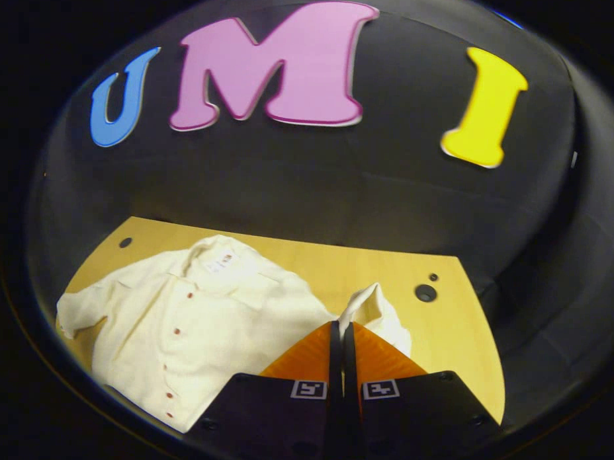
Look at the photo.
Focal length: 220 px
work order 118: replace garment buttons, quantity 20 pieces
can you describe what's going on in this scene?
a gripper is reaching over a wooden table where a buttoned garment is spread out, with part of the fabric bunched up near the gripper's tips. behind the table is a dark backdrop with big colourful letters on it.
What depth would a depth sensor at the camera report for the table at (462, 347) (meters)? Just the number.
0.257
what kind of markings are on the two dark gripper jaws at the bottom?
square black and white tags
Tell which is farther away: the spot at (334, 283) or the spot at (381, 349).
spot at (334, 283)
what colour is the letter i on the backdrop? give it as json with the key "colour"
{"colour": "yellow"}
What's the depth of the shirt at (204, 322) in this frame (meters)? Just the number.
0.286
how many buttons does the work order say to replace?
the work order says to replace 20 pieces.
